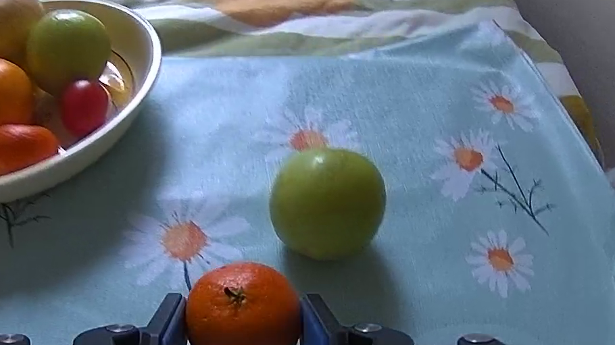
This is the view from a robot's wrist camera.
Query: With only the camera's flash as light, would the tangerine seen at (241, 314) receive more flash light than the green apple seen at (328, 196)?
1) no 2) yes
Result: 2) yes
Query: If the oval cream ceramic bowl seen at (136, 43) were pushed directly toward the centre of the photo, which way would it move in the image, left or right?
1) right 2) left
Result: 1) right
